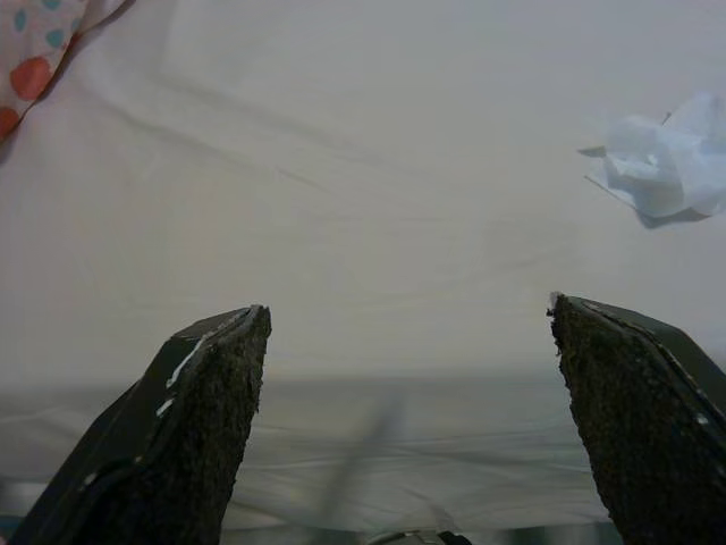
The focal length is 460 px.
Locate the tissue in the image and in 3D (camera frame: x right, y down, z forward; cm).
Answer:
(665, 166), at (14.9, -5.3, 22.7)

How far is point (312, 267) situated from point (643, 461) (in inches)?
6.66

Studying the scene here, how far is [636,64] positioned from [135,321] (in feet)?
1.038

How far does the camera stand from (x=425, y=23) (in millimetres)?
326

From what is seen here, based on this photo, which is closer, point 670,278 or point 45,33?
point 670,278

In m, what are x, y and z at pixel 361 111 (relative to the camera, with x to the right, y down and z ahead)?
(-0.002, -0.097, 0.279)

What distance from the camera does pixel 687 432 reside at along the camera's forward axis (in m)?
0.062

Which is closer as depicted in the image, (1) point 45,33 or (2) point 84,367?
(2) point 84,367

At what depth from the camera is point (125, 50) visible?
338 millimetres

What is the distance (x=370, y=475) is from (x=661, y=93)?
0.855 ft

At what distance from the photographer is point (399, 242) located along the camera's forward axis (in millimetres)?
225

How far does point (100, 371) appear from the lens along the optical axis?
0.683ft

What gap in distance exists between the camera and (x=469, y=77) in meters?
0.288

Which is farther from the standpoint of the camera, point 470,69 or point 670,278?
point 470,69

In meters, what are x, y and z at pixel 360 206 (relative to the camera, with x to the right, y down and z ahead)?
(-0.002, -0.035, 0.240)

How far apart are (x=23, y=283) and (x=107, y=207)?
56 millimetres

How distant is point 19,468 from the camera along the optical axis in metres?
0.243

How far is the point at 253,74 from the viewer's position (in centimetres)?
31.0
